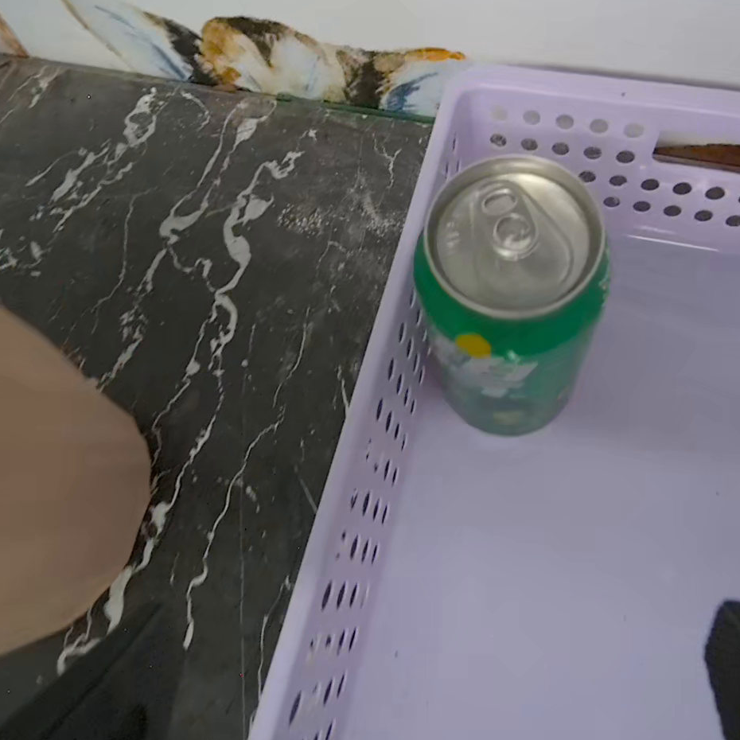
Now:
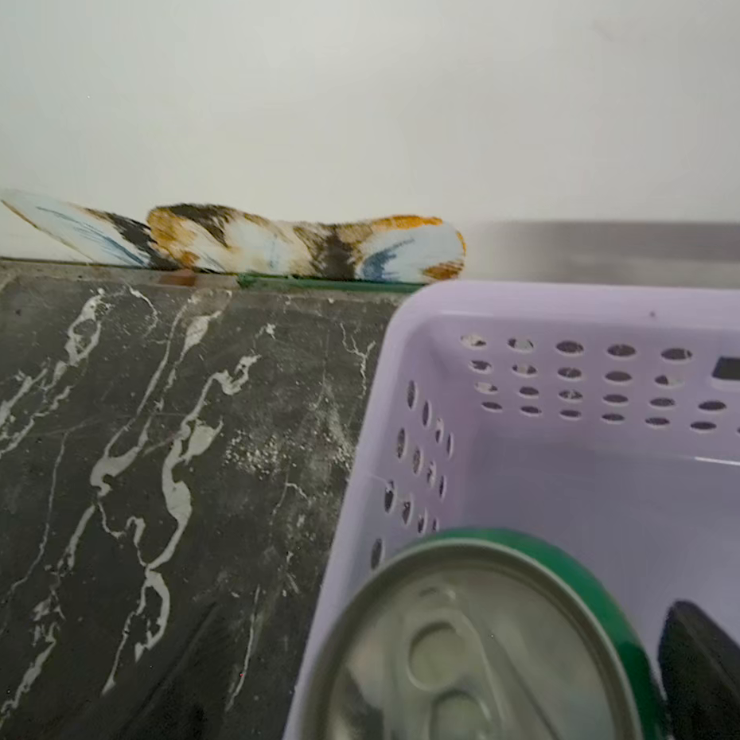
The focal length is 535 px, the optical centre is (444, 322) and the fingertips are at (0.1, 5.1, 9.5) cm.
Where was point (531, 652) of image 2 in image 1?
[548, 201]
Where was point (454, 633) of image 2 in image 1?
[509, 195]
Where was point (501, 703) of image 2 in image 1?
[534, 217]
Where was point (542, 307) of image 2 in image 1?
[551, 86]
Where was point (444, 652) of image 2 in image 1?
[504, 201]
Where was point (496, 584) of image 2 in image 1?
[530, 179]
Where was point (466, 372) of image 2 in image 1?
[488, 147]
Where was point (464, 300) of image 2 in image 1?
[497, 78]
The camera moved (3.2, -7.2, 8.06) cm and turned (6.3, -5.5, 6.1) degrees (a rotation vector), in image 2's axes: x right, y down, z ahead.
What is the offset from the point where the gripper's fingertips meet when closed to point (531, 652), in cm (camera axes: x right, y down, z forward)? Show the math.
Match in image 1: (548, 201)
Lens distortion: small, but non-square pixels can throw off triangulation
Estimated depth ≈ 8.8 cm
Right of the camera ≈ 1.4 cm
Down from the camera ≈ 5.1 cm
Offset = (right, down, depth) - fingertips = (1.4, 5.1, 8.8) - (0.1, 5.1, 9.5) = (1.3, 0.0, -0.7) cm
Would closing now pinch that exact spot? yes
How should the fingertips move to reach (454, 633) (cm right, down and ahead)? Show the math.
Match in image 1: (509, 195)
Lens distortion: small, but non-square pixels can throw off triangulation
Estimated depth ≈ 9.3 cm
Right of the camera ≈ 0.2 cm
Down from the camera ≈ 5.1 cm
Offset = (right, down, depth) - fingertips = (0.2, 5.1, 9.3) - (0.1, 5.1, 9.5) = (0.1, 0.0, -0.2) cm
Would closing now pinch that exact spot? yes
